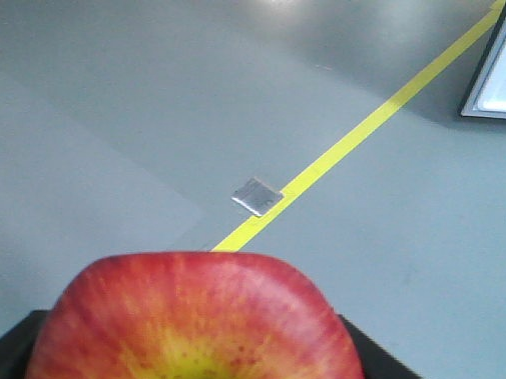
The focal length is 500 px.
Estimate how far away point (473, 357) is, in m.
1.127
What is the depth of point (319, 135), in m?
1.621
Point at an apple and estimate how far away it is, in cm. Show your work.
Location: (180, 365)
Edge pixels: (27, 366), (361, 366)
Size in pixels = 361 - 27 = 334 px
Real size ≈ 6.1 cm
Depth = focal length * real size / size in pixels = 500 * 6.1 / 334 = 9.1 cm
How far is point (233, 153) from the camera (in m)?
1.592
